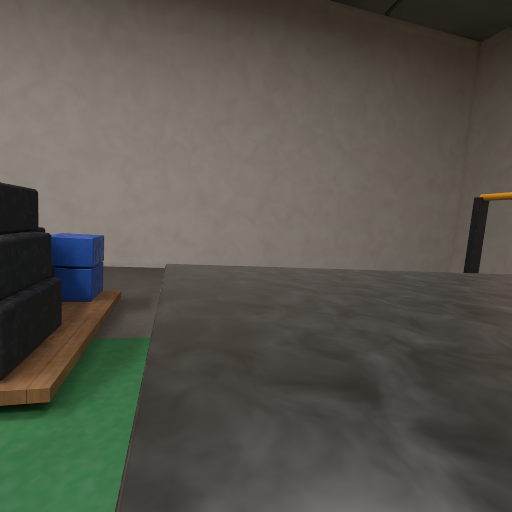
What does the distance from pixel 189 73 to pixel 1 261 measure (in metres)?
5.06

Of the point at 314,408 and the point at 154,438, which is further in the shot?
the point at 314,408

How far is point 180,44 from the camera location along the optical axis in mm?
5284

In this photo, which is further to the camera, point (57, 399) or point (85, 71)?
point (85, 71)

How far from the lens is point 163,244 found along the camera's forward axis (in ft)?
18.43

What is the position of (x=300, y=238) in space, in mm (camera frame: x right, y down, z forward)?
(905, -356, 6274)

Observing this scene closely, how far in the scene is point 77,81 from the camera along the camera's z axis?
4975 millimetres

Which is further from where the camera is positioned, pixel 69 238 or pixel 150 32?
pixel 150 32

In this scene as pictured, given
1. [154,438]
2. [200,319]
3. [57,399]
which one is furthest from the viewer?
[57,399]

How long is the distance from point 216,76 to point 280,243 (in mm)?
3250

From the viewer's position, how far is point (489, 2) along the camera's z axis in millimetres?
5608

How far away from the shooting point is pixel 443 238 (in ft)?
23.51

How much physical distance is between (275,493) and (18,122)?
6.41 metres

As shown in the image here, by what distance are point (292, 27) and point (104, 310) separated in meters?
5.98

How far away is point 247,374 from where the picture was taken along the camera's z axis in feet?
0.69

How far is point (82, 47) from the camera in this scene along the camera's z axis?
4935 millimetres

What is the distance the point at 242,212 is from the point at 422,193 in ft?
13.51

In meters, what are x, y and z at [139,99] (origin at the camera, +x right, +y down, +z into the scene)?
(-1.974, -2.652, 5.230)

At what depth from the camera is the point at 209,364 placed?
221 mm

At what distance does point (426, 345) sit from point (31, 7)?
270.98 inches

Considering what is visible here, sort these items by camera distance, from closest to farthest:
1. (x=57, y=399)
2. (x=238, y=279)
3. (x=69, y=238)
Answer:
1. (x=238, y=279)
2. (x=57, y=399)
3. (x=69, y=238)

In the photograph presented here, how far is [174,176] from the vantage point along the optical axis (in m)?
5.52

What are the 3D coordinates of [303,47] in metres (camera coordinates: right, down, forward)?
(0.895, -3.928, 5.814)
